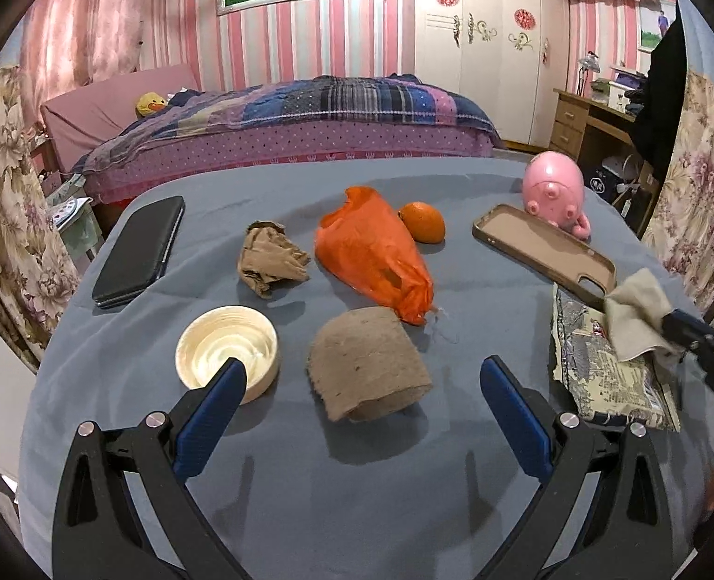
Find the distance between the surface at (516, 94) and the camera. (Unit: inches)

73.1

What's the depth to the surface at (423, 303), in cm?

16.5

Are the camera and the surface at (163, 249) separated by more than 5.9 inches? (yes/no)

yes

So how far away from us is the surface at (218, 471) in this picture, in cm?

10.9

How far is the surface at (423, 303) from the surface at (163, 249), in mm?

224

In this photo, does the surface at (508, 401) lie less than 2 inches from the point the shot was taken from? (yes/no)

no

